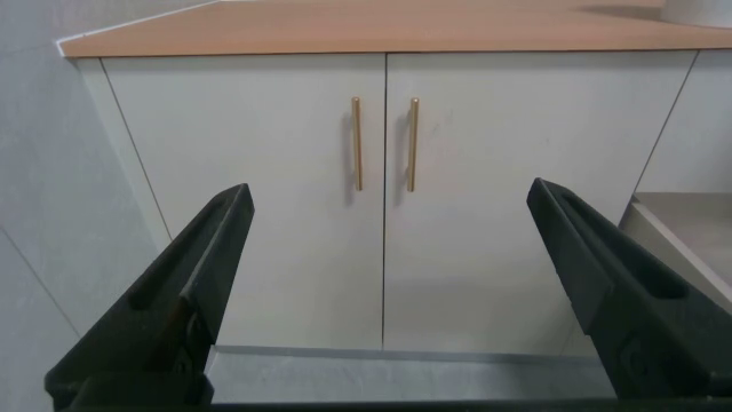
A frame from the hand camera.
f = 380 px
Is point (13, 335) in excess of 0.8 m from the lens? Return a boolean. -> False
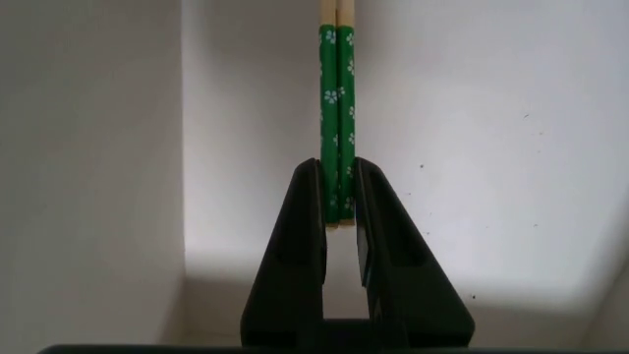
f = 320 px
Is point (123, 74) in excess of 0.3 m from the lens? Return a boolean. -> False
